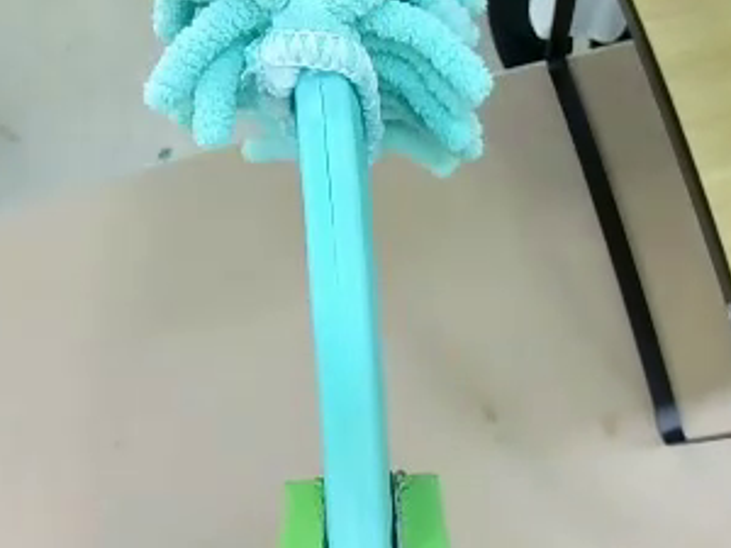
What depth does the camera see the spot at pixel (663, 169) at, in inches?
17.2 in

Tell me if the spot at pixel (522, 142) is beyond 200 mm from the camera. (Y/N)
Y

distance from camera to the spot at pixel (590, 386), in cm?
41.7 cm

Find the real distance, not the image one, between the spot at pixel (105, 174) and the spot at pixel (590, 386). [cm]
123.3 cm

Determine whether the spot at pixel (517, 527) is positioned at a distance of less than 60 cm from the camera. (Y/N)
Y

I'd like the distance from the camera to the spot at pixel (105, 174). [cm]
149.2 cm

